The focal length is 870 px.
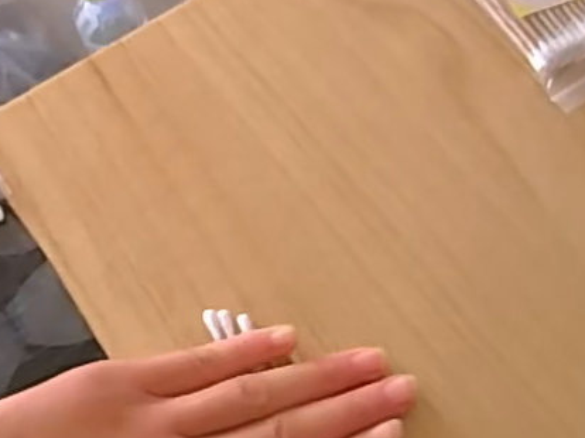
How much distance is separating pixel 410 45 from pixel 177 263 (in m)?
0.14

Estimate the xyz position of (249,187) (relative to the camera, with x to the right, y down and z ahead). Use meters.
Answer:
(-0.018, -0.014, 0.377)

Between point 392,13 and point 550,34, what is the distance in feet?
0.25

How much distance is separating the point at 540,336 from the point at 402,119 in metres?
0.11

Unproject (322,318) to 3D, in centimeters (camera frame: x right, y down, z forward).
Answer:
(1.3, 3.8, 35.1)

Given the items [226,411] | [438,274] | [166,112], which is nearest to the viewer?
[226,411]

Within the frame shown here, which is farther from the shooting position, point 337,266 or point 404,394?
point 337,266

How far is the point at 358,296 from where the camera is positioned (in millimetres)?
354

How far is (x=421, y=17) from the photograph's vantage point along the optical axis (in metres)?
0.41

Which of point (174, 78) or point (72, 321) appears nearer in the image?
point (72, 321)

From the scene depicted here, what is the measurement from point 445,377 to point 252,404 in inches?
2.91

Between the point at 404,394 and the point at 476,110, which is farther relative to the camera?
the point at 476,110

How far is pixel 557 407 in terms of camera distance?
330 mm

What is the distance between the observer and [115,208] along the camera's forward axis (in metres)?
0.38

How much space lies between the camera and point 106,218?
0.38 meters

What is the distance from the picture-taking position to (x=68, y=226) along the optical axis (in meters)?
0.38

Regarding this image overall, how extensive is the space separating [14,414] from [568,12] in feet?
0.91

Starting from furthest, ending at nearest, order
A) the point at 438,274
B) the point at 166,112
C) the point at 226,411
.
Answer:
the point at 166,112 → the point at 438,274 → the point at 226,411

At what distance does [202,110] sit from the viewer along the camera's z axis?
1.290 feet

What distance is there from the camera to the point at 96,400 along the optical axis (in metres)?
0.32

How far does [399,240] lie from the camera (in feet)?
1.19

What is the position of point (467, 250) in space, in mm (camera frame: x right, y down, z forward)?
(72, 13, 358)

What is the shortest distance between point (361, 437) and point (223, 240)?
99 mm
